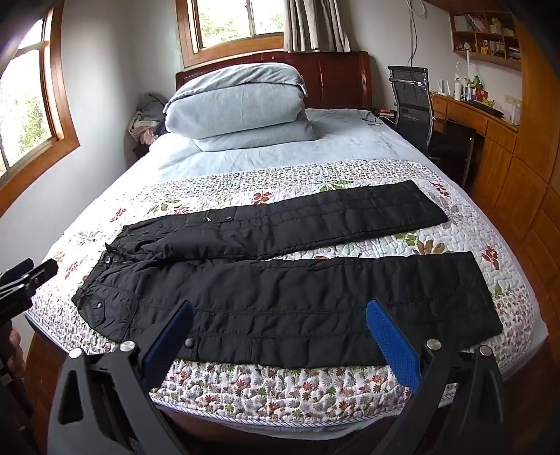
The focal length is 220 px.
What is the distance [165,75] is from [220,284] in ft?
7.782

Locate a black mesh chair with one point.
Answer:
(413, 105)

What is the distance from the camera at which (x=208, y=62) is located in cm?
147.6

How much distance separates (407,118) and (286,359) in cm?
167.4

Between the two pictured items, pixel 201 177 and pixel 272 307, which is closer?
pixel 272 307

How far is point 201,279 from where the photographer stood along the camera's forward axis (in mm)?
405

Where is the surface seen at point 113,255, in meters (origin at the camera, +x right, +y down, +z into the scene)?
(-0.455, 0.048, 0.467)

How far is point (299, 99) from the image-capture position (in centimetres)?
86.0

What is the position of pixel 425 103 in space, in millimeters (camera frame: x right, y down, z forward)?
(876, -810, 883)

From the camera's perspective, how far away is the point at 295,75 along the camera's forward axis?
0.853 metres

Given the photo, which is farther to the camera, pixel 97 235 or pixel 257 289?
pixel 97 235

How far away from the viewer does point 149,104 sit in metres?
1.624

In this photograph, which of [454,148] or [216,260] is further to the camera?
[454,148]

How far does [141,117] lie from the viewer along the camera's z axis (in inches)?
62.71

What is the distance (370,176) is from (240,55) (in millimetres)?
1779

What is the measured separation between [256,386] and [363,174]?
675 mm

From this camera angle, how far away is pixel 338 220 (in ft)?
1.587

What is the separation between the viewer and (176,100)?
2.789ft
